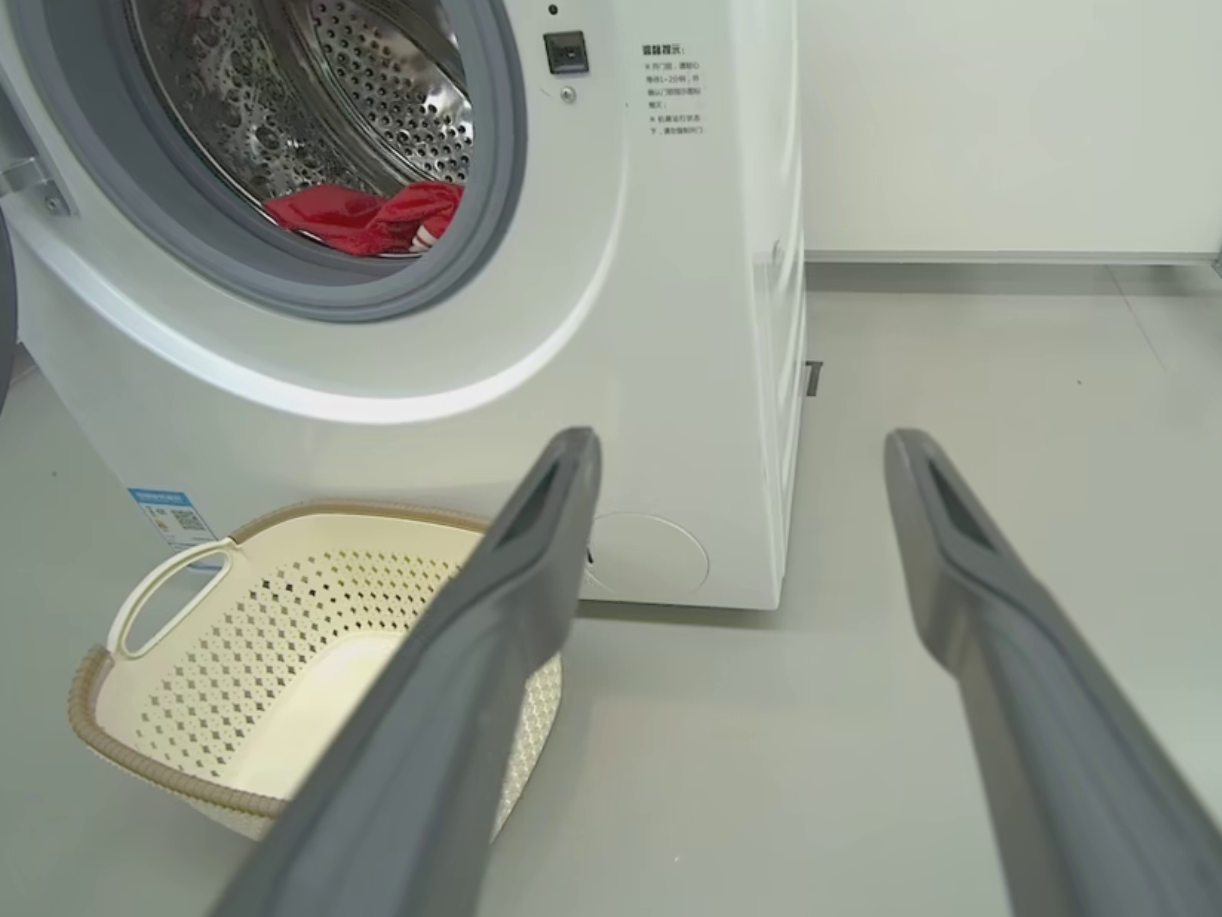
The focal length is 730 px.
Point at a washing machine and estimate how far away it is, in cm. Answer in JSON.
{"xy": [116, 40], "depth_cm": 45.3}
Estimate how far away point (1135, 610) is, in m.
0.585
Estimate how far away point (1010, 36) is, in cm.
80.9
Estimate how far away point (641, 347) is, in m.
0.445
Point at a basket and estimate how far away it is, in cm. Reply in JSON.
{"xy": [209, 708], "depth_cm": 51.4}
